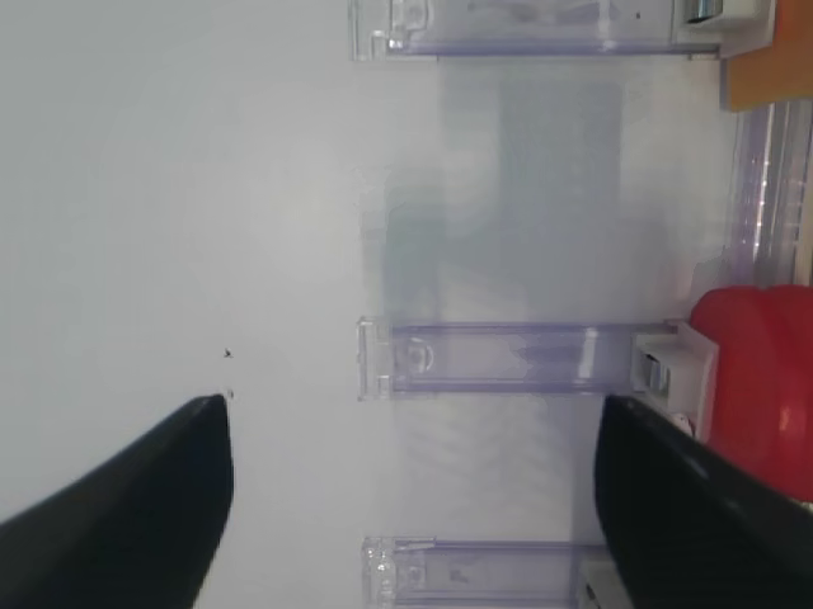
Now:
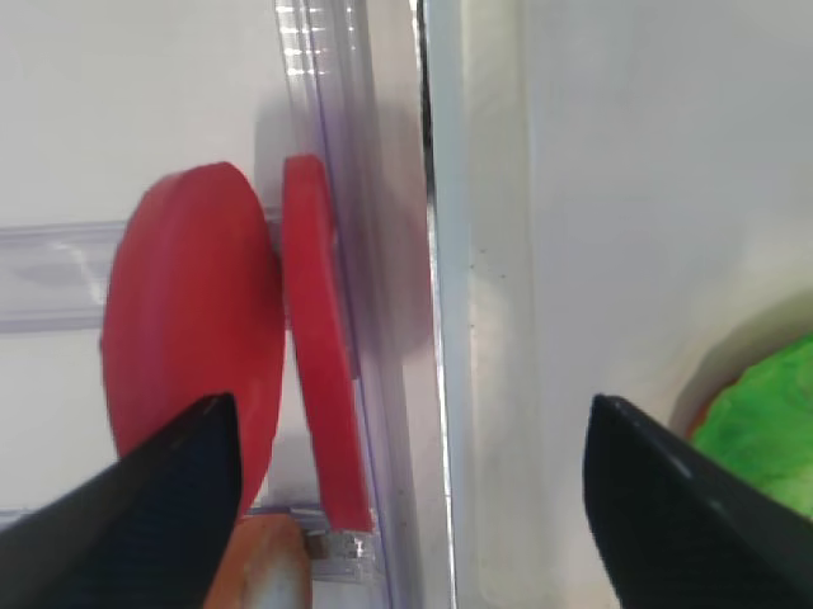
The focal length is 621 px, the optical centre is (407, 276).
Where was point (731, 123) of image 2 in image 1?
out of view
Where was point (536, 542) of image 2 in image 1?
out of view
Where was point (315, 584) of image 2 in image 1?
out of view
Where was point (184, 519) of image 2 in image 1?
on the gripper
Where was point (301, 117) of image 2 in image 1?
[730, 266]
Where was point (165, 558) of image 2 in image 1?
on the gripper
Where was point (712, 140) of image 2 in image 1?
out of view
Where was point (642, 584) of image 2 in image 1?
on the gripper
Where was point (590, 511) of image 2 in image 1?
on the gripper
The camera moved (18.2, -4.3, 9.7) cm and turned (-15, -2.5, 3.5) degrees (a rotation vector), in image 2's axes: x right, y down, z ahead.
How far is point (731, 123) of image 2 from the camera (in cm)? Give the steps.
In image 1: out of view, so can't triangulate
Depth by eye ≈ 15.7 cm
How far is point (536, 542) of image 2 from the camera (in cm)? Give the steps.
In image 1: out of view, so can't triangulate
Depth by eye ≈ 23.2 cm
